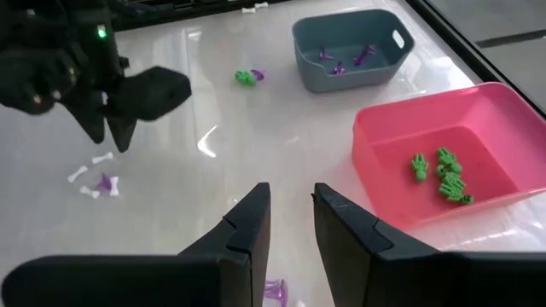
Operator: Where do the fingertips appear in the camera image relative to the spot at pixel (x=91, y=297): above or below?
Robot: above
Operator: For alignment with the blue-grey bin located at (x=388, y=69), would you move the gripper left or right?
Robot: right
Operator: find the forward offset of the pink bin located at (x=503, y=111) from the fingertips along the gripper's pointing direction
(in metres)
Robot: ~0.212 m
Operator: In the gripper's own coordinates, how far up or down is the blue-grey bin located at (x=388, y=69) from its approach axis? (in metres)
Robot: up by 0.028 m
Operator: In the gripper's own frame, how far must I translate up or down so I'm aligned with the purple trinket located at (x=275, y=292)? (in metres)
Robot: down by 0.163 m
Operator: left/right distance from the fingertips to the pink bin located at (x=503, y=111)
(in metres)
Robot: right by 0.252 m
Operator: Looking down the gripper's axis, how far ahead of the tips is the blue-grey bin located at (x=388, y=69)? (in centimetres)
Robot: ~28.7 cm
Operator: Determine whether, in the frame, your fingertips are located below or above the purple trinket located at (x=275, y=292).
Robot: above
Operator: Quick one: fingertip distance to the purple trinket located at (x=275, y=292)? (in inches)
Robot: ~7.6 in
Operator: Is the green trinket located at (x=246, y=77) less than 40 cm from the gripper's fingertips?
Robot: yes
